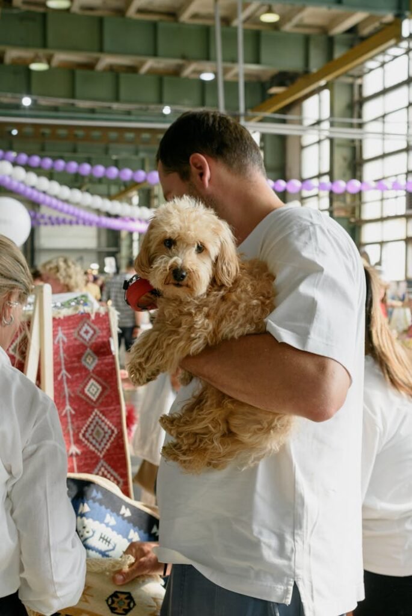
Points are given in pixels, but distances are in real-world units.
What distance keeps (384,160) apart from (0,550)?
56.5 feet

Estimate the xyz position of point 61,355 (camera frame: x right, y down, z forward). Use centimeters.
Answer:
(-70, 23, 344)

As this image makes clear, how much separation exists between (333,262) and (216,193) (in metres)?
0.46

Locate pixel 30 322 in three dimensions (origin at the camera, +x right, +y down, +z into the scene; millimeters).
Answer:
(-737, 59, 2990)

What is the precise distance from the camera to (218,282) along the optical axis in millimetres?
1692

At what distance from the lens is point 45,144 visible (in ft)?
72.2

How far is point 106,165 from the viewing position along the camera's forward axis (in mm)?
25250

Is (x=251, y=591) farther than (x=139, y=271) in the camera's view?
No

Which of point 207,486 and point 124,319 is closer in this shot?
point 207,486

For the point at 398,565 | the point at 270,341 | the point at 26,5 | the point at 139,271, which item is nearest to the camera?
the point at 270,341

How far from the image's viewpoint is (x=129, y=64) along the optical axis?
1622cm

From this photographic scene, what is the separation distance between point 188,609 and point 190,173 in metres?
1.09

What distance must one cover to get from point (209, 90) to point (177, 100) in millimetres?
781

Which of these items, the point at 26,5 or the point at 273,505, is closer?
the point at 273,505

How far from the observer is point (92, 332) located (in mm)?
3527

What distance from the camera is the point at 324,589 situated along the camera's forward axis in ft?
5.04

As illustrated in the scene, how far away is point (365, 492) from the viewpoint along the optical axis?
2.25 meters

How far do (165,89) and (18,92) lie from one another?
3.21m

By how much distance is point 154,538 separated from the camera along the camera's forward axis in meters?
2.99

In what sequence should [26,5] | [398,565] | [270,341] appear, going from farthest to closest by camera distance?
1. [26,5]
2. [398,565]
3. [270,341]

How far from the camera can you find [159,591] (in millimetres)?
2441

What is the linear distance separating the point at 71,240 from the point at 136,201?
181 inches

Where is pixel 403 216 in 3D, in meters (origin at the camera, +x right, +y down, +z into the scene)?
(4.55, -2.11, 16.41)
